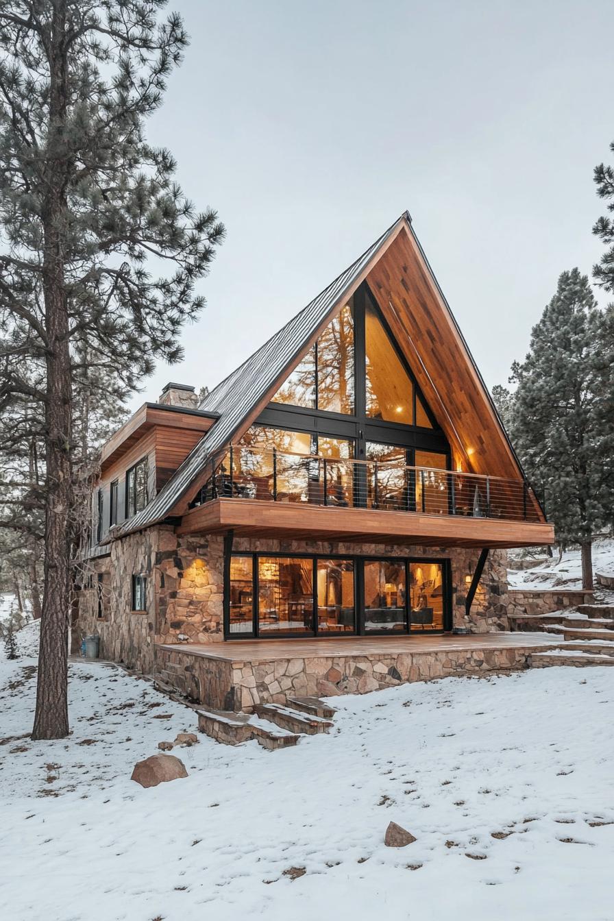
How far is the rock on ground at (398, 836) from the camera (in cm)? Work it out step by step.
Opposite edges: (384, 839), (416, 839)
Real size ≈ 20.5 cm
Apparent size = 416 − 384 = 32 px
Focal length ≈ 650 px
Distance from the camera = focal length × real size ÷ apparent size = 650 × 20.5 ÷ 32 = 416.4 cm
